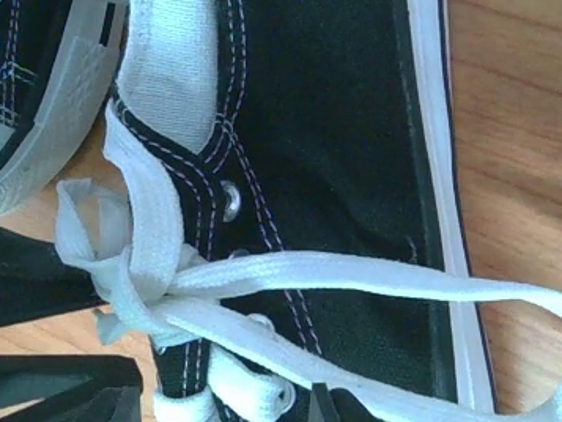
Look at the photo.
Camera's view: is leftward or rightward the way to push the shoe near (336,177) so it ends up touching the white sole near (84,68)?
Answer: leftward
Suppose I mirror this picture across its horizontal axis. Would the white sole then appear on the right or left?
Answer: left
